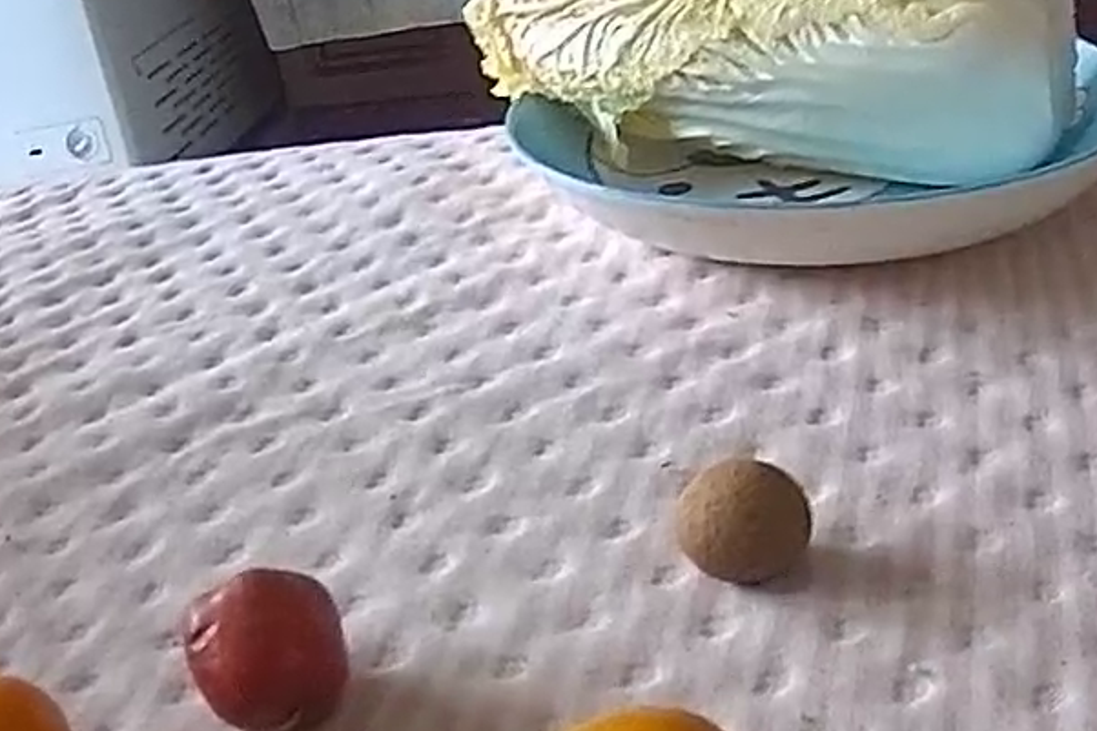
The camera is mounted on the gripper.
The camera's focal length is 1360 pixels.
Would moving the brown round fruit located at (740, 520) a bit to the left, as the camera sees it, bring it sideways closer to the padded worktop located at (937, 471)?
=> no
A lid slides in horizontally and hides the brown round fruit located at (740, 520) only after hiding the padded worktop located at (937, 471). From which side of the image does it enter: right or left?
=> right
